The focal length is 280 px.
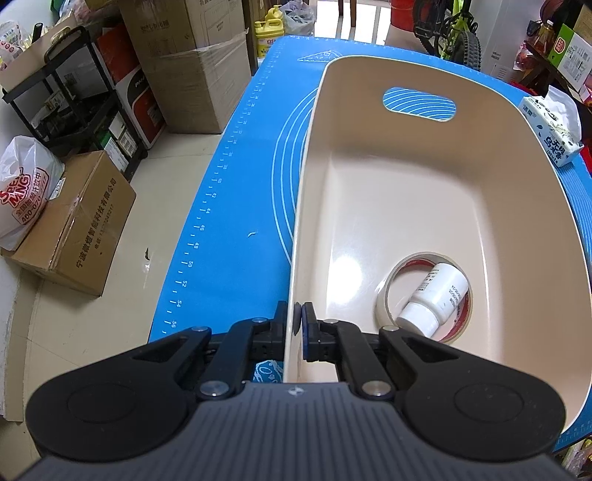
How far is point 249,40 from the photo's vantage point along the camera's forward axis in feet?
3.219

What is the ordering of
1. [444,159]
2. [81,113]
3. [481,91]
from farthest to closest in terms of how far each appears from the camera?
1. [81,113]
2. [444,159]
3. [481,91]

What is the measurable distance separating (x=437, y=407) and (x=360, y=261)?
0.199 metres

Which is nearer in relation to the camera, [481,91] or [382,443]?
[382,443]

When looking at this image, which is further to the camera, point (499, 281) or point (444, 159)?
point (444, 159)

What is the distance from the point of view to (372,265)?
0.241m

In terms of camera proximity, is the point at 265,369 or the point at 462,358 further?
the point at 265,369

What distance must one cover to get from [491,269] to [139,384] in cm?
29.3

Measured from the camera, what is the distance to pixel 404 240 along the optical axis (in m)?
0.252

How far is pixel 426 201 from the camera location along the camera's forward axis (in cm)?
27.2

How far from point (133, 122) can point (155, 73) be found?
201mm

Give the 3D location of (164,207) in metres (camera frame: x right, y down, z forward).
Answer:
(-0.434, -0.110, 0.826)

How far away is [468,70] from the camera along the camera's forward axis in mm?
418

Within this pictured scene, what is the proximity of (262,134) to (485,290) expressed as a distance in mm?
308

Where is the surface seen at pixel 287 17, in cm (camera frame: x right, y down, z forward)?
(-5.9, -129.7, 121.6)

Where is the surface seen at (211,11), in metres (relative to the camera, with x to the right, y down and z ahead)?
(-0.267, -0.711, 0.601)

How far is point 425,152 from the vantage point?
0.280m

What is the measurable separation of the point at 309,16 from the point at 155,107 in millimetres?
1084

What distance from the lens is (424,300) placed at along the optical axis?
0.629 feet

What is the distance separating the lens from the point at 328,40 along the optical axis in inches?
17.65

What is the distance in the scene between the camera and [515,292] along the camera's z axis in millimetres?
192

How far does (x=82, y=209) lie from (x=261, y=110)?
1.995 ft

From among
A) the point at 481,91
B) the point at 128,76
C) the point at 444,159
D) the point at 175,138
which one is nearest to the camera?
the point at 481,91
